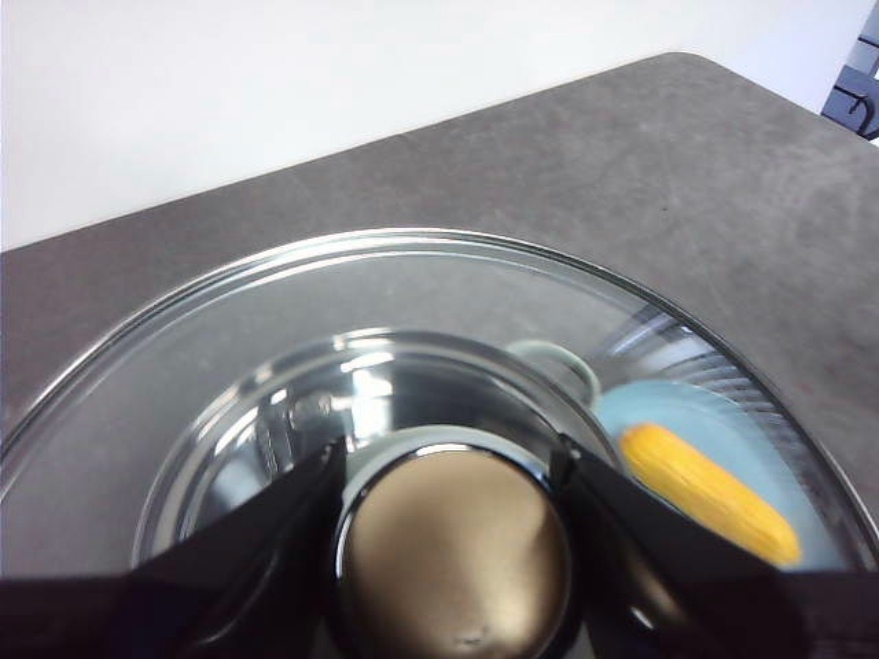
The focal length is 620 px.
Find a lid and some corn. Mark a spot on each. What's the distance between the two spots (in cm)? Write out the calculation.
Lid: at (306, 343), depth ~ 19.7 cm
Corn: at (694, 483), depth ~ 45.5 cm
Difference in the image plane ~ 24.7 cm
Depth difference = 45.5 - 19.7 = 25.8 cm
Total distance = sqrt(difference in the image plane**2 + depth difference**2) = sqrt(24.7**2 + 25.8**2) = 35.7 cm
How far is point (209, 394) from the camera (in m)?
0.19
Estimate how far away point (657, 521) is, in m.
0.09
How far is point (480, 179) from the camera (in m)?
0.75
